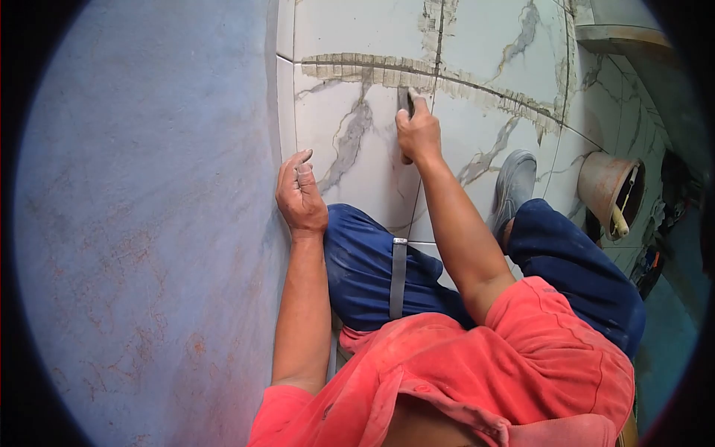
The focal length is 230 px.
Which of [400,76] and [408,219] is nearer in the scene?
[400,76]

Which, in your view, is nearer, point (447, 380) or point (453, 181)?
point (447, 380)

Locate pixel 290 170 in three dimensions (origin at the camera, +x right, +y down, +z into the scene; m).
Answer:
(-0.109, -0.073, 0.315)

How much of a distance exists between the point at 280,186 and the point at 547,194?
69.3 cm

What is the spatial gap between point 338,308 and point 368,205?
0.774 ft

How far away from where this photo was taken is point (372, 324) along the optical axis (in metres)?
0.414

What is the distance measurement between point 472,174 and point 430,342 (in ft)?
1.284

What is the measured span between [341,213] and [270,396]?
0.308 meters

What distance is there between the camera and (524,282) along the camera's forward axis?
23.2 cm

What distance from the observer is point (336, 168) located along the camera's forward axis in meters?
0.480

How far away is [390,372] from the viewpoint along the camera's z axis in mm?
197

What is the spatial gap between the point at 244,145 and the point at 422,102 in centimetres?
30.3

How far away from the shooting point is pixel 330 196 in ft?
1.674

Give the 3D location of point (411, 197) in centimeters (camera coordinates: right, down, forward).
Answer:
(10.2, -5.5, 51.8)

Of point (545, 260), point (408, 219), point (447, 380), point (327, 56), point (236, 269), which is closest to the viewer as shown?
point (447, 380)

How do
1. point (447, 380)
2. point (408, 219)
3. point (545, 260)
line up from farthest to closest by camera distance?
point (408, 219), point (545, 260), point (447, 380)

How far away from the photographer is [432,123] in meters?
0.359

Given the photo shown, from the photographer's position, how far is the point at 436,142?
0.363 metres

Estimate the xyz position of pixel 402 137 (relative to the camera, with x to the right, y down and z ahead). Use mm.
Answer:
(61, -144, 373)

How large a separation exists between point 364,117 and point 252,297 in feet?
1.233

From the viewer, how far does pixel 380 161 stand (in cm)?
47.4

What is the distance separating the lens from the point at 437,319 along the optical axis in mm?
312

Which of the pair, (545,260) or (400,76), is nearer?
(545,260)
